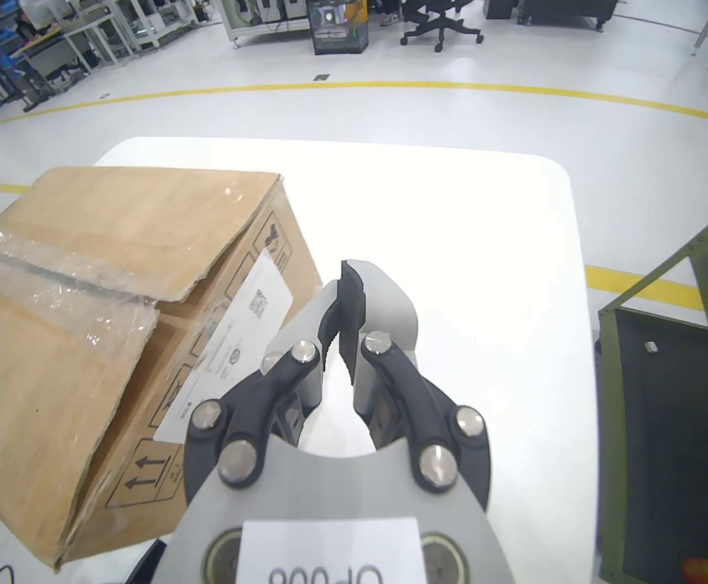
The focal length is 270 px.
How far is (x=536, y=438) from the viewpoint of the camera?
215 mm

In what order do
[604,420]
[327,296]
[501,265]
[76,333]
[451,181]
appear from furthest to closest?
[604,420] > [451,181] > [501,265] > [76,333] > [327,296]

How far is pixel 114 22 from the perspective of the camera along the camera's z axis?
2.999m

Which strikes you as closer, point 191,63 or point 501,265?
point 501,265

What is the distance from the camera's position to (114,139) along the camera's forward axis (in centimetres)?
203.8

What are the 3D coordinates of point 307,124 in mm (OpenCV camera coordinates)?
(-251, -1006, 1719)

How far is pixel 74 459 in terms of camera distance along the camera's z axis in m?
0.111

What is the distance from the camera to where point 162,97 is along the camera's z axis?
2349mm

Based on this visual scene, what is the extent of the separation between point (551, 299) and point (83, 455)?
0.388 m

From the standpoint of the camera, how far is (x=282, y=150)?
0.505 meters

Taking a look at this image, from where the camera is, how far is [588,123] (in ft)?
4.604

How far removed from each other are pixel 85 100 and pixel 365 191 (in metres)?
4.205

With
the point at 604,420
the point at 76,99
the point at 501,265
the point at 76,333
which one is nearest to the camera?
the point at 76,333

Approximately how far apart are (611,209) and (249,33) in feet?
11.469

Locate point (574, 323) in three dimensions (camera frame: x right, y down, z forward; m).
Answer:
(0.237, 0.046, 0.261)

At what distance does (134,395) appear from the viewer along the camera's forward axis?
0.134 m

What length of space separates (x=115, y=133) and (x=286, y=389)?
3.032 meters

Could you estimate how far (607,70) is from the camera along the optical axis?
1.706 m

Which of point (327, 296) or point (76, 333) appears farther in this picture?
point (76, 333)

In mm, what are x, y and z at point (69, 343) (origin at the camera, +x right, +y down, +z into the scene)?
(-155, 37, 140)

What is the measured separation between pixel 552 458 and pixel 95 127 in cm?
352.7

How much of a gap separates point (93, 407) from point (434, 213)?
38.0 cm

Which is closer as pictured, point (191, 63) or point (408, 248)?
point (408, 248)
